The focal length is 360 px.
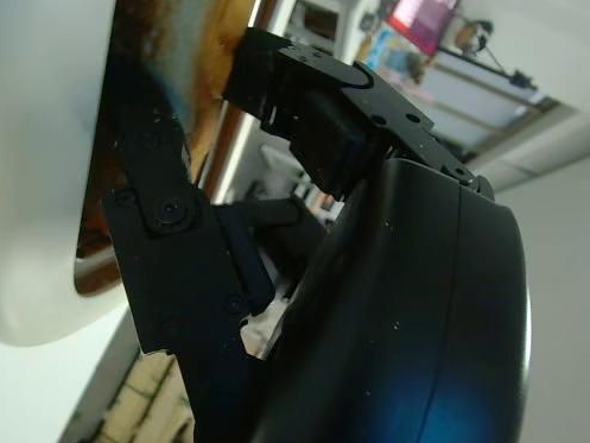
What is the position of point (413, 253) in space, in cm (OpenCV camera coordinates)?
(2.1, 0.6, 6.6)

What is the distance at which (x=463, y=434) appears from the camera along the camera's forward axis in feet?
0.180

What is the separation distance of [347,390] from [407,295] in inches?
0.74

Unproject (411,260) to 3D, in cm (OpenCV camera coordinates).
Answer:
(2.1, 0.7, 6.5)

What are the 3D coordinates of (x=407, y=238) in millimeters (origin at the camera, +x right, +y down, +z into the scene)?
(21, 3, 68)

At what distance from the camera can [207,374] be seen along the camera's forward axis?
0.067 m

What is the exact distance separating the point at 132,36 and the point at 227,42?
28mm

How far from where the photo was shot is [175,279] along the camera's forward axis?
0.072 metres

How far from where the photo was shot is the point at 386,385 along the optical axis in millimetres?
55

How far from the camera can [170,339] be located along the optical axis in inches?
2.71

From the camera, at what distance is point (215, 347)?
69 millimetres

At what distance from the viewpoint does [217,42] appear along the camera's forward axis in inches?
4.30

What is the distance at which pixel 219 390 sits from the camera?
0.067 meters

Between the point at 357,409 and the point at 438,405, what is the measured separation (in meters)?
0.013

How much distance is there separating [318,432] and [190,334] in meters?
0.031

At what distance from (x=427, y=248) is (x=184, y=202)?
0.051m

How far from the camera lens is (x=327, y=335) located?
0.061 meters

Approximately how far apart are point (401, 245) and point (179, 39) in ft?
0.291
